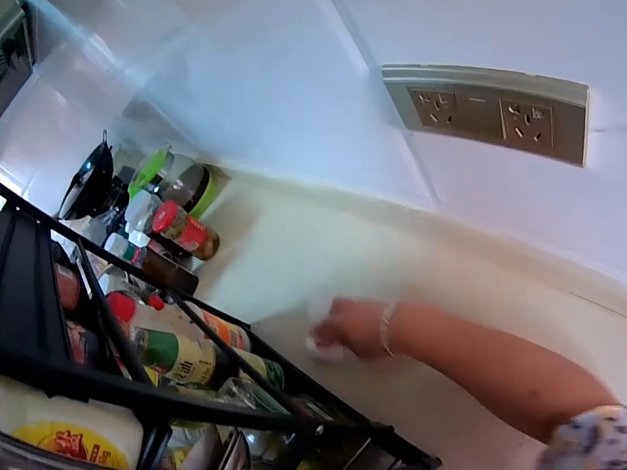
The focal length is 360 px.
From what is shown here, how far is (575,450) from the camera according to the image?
0.159 metres

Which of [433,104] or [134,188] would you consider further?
[134,188]

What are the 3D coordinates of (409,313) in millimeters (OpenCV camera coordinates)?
(94, 77, 334)

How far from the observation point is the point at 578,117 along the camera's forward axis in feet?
0.538

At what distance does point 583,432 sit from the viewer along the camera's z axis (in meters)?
0.163

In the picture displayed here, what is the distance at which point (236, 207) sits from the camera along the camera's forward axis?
723 mm

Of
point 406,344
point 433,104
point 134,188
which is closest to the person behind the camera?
point 433,104

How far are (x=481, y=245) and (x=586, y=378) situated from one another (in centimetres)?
18.5

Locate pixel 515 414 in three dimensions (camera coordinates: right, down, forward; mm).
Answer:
(168, 149, 234)

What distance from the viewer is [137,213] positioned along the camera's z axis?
2.097ft

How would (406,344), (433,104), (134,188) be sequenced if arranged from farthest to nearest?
(134,188) > (406,344) > (433,104)

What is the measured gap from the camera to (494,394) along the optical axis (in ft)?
0.805

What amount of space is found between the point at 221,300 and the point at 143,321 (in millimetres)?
251

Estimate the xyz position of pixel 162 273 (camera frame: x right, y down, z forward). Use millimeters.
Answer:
(-296, 66, 645)

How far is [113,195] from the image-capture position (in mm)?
1312

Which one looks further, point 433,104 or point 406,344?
point 406,344

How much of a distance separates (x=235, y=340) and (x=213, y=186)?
1.475ft

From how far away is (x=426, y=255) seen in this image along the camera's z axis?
402mm

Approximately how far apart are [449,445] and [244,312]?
0.379m

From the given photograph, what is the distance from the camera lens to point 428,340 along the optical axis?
30.2 centimetres

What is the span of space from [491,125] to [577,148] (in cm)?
6.5

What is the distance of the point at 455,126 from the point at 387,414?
0.318 m
